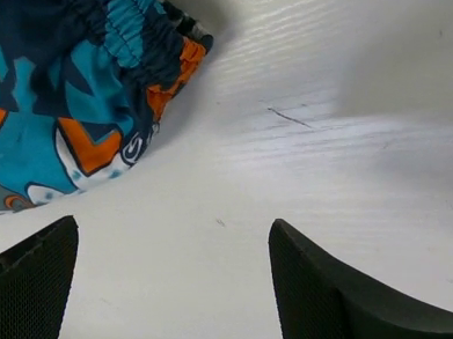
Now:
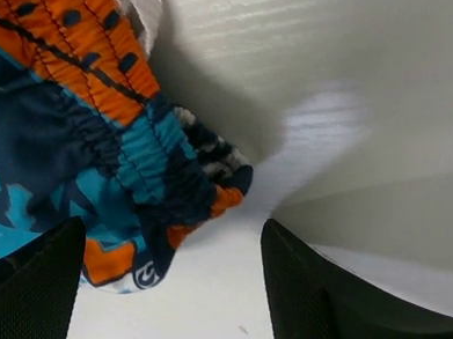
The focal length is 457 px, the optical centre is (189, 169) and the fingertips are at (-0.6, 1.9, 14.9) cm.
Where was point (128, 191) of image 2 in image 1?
[113, 57]
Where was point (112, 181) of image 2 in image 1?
[101, 49]
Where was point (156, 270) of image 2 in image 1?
[141, 135]
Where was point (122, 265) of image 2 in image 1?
[110, 152]
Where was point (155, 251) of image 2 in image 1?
[138, 114]
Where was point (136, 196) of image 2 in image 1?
[120, 60]
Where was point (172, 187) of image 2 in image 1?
[148, 41]
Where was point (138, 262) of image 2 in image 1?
[124, 141]
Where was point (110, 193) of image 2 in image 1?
[99, 62]
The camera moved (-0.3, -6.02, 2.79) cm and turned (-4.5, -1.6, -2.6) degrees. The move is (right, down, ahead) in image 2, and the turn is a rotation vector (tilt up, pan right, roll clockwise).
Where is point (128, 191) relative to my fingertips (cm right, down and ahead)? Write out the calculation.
Match in image 1: (113, 57)
Lens distortion: small
Without the rotation = (113, 57) rotated by (4.5, 1.6, 2.6) degrees = (131, 16)
Disparity in y = 16 - 191 = -175 px
Pixels from centre = 16 - 169 = -153 px
Depth = (focal length × move down - pixels from centre × move ahead) / disparity = (457 × (-6.02) - (-153) × 2.79) / (-175) = (-2751.14 - (-426.87)) / (-175) = -2324.27 / (-175) = 13.3 cm
Right of the camera = (x - centre x) × depth / focal length = (128 - 189) × 13.3 / 457 = -1.8 cm
Down from the camera = (y - centre y) × depth / focal length = (191 - 169) × 13.3 / 457 = 0.6 cm
Offset = (right, down, depth) - fingertips = (-1.8, 0.6, 13.3) - (-0.6, 1.9, 14.9) = (-1.2, -1.3, -1.6) cm
If I closed now, would that point be between the fingertips? no
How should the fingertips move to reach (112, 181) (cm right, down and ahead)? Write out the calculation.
Match in image 1: (101, 49)
Lens distortion: small
Without the rotation = (101, 49) rotated by (4.5, 1.6, 2.6) degrees = (119, 7)
Disparity in y = 7 - 181 = -174 px
Pixels from centre = 7 - 169 = -162 px
Depth = (focal length × move down - pixels from centre × move ahead) / disparity = (457 × (-6.02) - (-162) × 2.79) / (-174) = (-2751.14 - (-451.98)) / (-174) = -2299.16 / (-174) = 13.2 cm
Right of the camera = (x - centre x) × depth / focal length = (112 - 189) × 13.2 / 457 = -2.2 cm
Down from the camera = (y - centre y) × depth / focal length = (181 - 169) × 13.2 / 457 = 0.3 cm
Offset = (right, down, depth) - fingertips = (-2.2, 0.3, 13.2) - (-0.6, 1.9, 14.9) = (-1.6, -1.6, -1.7) cm
If I closed now, would that point be between the fingertips? no
